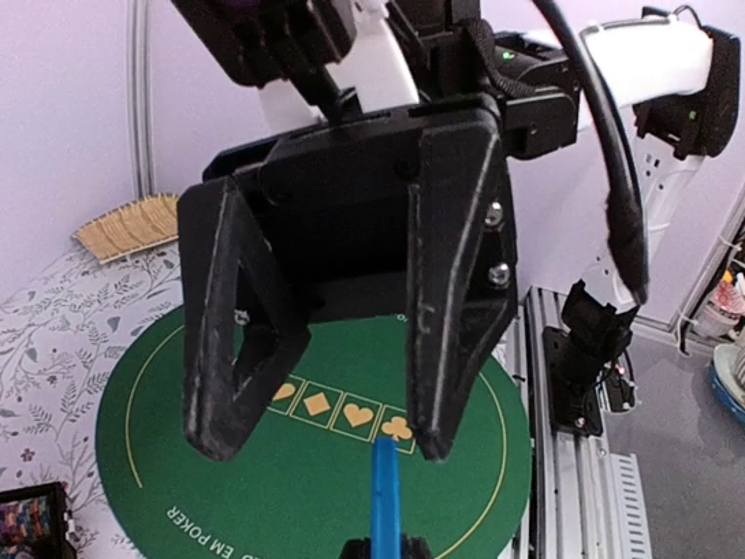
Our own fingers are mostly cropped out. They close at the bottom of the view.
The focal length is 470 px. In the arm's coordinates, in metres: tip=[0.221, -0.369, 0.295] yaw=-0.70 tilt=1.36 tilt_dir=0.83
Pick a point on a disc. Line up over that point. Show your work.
Disc: at (386, 526)
Going straight down, the gripper lands at: (385, 557)
Gap right in the image ≈ -0.004 m
Gap up in the image ≈ -0.003 m
Image right, in the arm's axes = (cos(yaw), sin(yaw)) = (cos(-0.70), sin(-0.70)) = (0.765, -0.644)
Image up, in the arm's axes = (-sin(yaw), cos(yaw)) = (0.644, 0.765)
Move = gap right · image right + gap up · image up = -0.004 · (0.765, -0.644) + (-0.003) · (0.644, 0.765) = (-0.005, 0.000) m
Goal = tip + move = (0.221, -0.369) + (-0.005, 0.000) = (0.216, -0.369) m
Distance to move = √((-0.005)² + 0.000²) = 0.005 m
Lined up before the move (within 0.02 m)? 0.005 < 0.02, so yes
